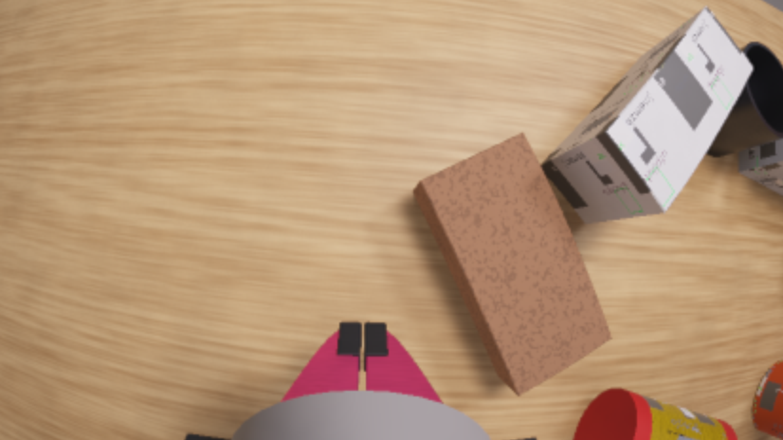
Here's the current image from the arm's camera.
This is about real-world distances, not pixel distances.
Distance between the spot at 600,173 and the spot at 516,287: 7.9 centimetres
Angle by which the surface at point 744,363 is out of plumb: 90°
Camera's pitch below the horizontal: 85°
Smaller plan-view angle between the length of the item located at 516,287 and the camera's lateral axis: 64°
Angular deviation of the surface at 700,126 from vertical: 90°
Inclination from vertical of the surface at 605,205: 0°
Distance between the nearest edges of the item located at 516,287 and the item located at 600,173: 1.9 centimetres
